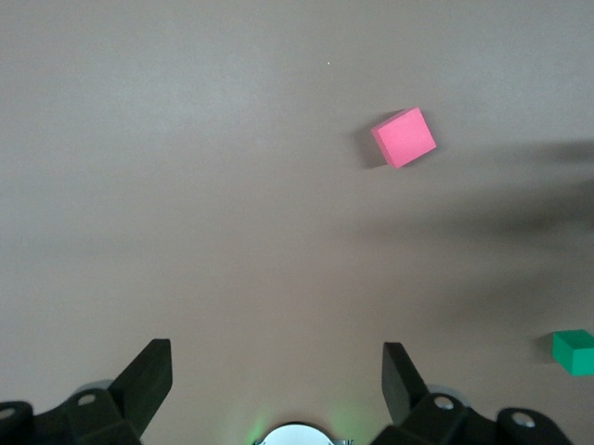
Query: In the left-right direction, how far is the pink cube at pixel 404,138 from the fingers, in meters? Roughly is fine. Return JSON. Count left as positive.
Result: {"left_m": -0.15}
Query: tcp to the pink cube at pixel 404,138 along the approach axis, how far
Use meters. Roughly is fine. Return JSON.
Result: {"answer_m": 0.33}
